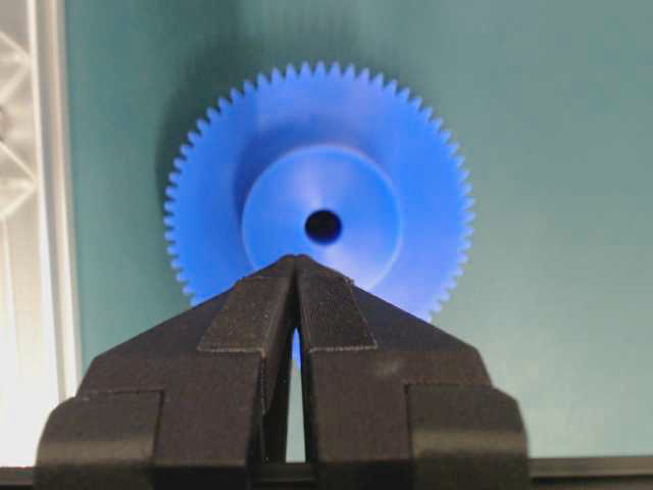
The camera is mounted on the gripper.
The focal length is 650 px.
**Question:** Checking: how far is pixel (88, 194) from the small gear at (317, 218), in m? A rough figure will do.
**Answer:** 0.08m

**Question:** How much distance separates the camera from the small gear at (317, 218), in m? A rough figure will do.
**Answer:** 0.21m

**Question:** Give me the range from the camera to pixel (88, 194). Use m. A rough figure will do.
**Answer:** 0.22m

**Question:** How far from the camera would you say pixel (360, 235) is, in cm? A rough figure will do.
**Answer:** 21cm

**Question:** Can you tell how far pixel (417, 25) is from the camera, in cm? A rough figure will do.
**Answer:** 22cm

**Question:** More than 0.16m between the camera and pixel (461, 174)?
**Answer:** Yes

